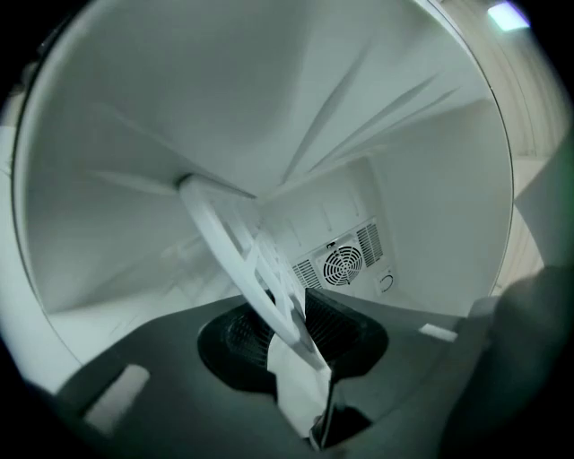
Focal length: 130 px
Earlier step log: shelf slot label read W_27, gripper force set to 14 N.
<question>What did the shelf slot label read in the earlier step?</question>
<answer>W_27</answer>
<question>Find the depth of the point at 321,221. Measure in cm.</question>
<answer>22.2cm</answer>
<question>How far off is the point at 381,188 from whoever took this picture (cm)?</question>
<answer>22.1cm</answer>
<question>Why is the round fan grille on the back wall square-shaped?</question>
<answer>It isn't square; it's round.</answer>
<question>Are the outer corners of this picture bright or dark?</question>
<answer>Dark</answer>
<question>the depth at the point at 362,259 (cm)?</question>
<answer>24.9cm</answer>
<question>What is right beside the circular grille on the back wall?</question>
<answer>Slotted vents</answer>
